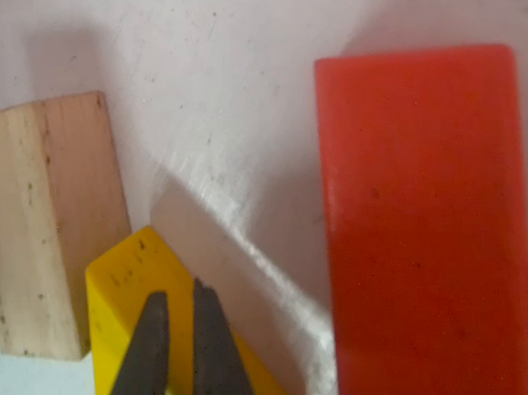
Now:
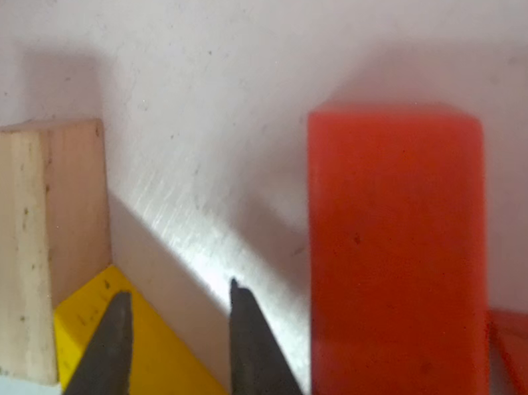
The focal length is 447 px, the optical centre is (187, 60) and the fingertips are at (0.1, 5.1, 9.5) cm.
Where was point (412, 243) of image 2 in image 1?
[440, 194]
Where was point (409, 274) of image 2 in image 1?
[438, 230]
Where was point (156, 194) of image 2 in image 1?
[170, 168]
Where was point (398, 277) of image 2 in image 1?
[426, 233]
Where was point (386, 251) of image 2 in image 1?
[411, 205]
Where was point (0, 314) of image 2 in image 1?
[20, 295]
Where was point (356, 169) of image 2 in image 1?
[371, 117]
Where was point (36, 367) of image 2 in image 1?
[60, 344]
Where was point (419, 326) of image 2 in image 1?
[453, 287]
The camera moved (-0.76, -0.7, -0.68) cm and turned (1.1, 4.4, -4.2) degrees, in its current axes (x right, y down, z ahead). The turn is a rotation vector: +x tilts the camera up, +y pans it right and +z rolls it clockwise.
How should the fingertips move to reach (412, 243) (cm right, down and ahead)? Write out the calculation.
Match in image 1: (440, 194)
Lens distortion: small, but non-square pixels can throw off triangulation
Depth ≈ 8.5 cm
Right of the camera ≈ 4.3 cm
Down from the camera ≈ 3.2 cm
From the fingertips = (right, down, depth) - fingertips = (4.3, 3.2, 8.5) - (0.1, 5.1, 9.5) = (4.2, -1.9, -1.0) cm
Between the fingers? no
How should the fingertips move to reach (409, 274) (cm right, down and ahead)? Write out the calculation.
Match in image 1: (438, 230)
Lens distortion: small, but non-square pixels can throw off triangulation
Depth ≈ 8.4 cm
Right of the camera ≈ 4.2 cm
Down from the camera ≈ 3.8 cm
From the fingertips = (right, down, depth) - fingertips = (4.2, 3.8, 8.4) - (0.1, 5.1, 9.5) = (4.1, -1.3, -1.1) cm
Between the fingers? maybe
